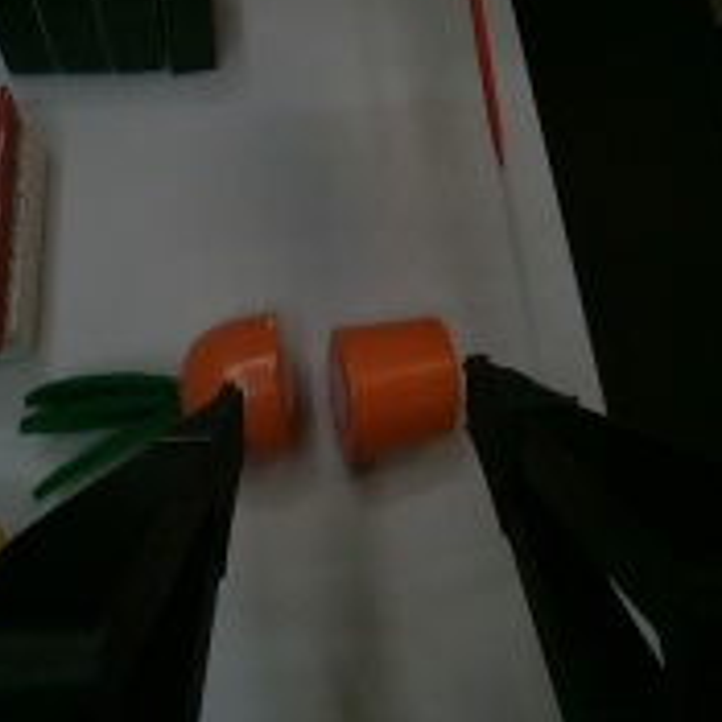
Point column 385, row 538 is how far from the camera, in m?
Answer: 0.243 meters
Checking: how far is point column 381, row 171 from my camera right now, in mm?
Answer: 279 millimeters
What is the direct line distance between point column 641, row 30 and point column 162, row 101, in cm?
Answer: 23.6 centimeters
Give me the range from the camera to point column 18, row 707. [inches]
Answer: 2.7 inches
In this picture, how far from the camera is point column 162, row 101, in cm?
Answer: 27.2 centimeters
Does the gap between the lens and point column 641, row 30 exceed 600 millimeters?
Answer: no
